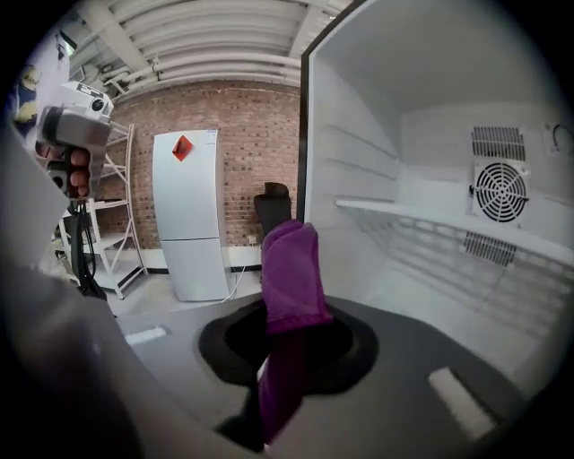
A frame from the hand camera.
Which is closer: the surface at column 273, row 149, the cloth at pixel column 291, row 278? the cloth at pixel column 291, row 278
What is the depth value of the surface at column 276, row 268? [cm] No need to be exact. about 9 centimetres
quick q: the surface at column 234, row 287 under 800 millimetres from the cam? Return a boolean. false
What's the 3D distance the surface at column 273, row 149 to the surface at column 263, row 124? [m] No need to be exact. about 0.32 metres
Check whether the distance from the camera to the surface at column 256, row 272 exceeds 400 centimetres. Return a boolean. false
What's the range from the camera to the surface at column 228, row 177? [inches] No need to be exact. about 53 inches
